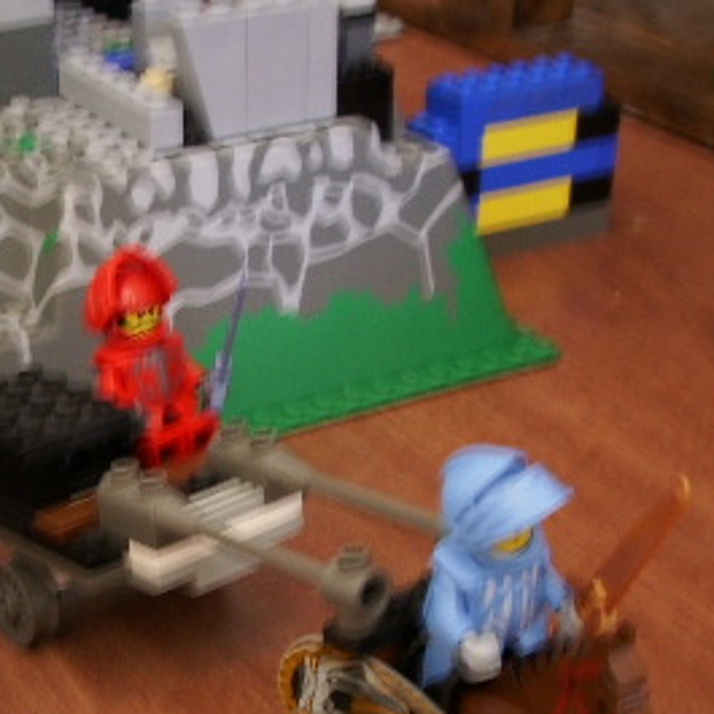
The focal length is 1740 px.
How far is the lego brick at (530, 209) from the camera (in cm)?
49.2
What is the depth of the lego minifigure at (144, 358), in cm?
34.7
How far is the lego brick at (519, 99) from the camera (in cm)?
47.8
